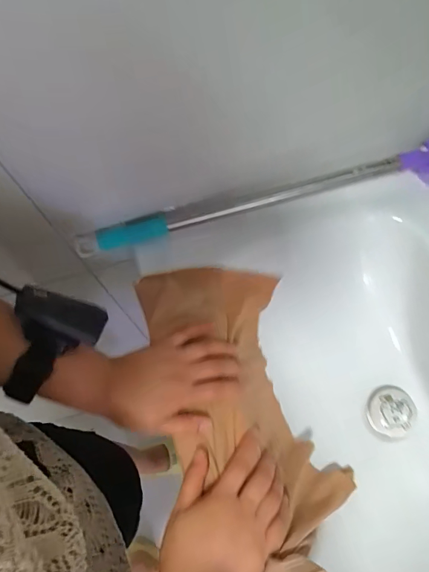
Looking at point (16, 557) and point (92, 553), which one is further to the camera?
point (92, 553)

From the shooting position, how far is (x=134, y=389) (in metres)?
0.374

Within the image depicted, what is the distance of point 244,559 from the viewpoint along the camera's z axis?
0.313 metres

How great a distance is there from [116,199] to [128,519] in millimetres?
461

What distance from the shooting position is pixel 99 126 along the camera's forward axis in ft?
1.566

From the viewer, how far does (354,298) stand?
55.2 cm

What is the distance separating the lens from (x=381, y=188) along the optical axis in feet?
1.614

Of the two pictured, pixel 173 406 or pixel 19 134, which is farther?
pixel 19 134

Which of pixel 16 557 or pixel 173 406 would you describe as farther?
pixel 173 406

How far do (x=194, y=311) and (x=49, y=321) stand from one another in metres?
0.157

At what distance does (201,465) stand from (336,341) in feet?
1.004

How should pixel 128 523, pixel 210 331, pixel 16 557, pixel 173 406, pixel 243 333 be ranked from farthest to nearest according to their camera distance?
1. pixel 128 523
2. pixel 243 333
3. pixel 210 331
4. pixel 173 406
5. pixel 16 557

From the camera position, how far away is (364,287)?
0.541 metres

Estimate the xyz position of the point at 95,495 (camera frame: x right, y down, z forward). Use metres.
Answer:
(-0.110, 0.196, 0.352)

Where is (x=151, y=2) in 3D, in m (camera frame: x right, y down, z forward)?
(-0.067, -0.314, 0.472)

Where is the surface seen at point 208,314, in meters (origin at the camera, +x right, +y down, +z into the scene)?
(-0.006, 0.035, 0.446)

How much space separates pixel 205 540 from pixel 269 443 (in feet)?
0.423

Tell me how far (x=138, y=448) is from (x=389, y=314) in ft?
3.042

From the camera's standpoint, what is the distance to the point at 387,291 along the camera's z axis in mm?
531

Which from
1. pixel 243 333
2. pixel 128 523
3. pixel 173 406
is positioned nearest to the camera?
pixel 173 406

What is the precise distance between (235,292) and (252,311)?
0.128 feet

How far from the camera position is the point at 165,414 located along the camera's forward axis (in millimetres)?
373

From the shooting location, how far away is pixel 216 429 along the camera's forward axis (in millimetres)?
392
